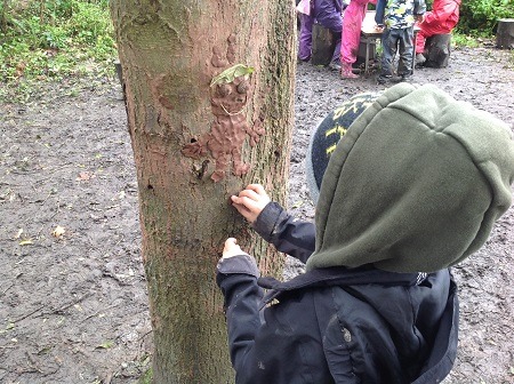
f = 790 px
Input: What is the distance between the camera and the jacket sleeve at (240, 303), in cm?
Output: Approx. 161.2 cm
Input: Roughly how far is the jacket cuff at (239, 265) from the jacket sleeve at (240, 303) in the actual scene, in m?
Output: Approx. 0.093 m
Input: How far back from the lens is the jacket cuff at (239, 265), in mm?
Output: Approx. 1672 mm
